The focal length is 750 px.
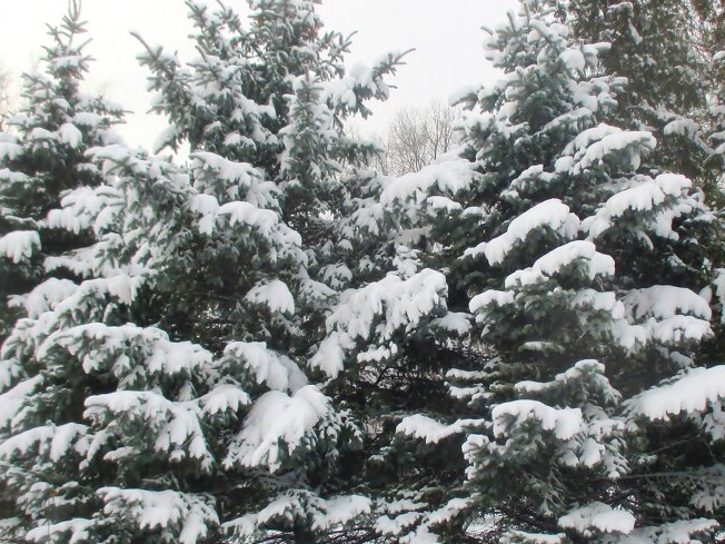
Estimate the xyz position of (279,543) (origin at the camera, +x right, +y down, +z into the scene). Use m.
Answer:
(-0.82, 2.72, 7.54)

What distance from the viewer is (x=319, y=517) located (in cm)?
658

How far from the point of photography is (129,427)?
20.5 ft

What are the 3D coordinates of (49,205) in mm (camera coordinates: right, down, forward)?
(-3571, -756, 9137)

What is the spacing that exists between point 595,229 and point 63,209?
5816 millimetres

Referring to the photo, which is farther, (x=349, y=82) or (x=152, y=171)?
(x=349, y=82)

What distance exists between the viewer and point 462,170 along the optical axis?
23.6 ft

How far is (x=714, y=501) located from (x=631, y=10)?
532 cm

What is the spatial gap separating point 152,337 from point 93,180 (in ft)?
11.6

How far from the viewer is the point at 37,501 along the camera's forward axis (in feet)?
22.4

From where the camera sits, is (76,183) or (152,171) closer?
(152,171)

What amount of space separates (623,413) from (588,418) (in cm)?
46

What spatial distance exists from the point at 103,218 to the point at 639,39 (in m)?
6.01

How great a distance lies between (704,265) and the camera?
701 cm

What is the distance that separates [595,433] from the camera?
19.3 feet

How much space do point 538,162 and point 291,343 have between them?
302cm

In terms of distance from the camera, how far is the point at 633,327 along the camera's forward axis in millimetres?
6206

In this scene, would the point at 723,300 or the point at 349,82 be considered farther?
the point at 349,82

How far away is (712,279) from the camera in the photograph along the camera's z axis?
6.88 meters

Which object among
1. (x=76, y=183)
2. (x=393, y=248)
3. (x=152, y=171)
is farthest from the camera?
(x=76, y=183)

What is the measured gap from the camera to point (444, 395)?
288 inches

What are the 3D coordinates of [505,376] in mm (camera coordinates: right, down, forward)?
(1244, 909, 6400)

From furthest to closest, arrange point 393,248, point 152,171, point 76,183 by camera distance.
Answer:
point 76,183, point 393,248, point 152,171
